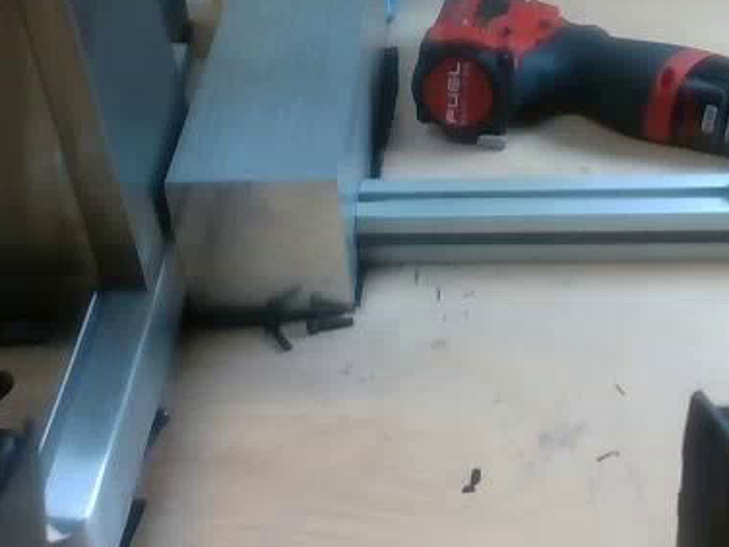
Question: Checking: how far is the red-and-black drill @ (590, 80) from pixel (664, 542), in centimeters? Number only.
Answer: 28.1

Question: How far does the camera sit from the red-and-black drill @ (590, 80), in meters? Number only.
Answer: 0.642

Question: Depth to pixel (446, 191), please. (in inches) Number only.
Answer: 22.9

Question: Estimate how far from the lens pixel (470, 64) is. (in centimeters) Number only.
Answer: 62.0

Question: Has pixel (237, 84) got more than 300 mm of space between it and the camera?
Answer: yes

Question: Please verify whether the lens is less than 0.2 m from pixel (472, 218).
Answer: no

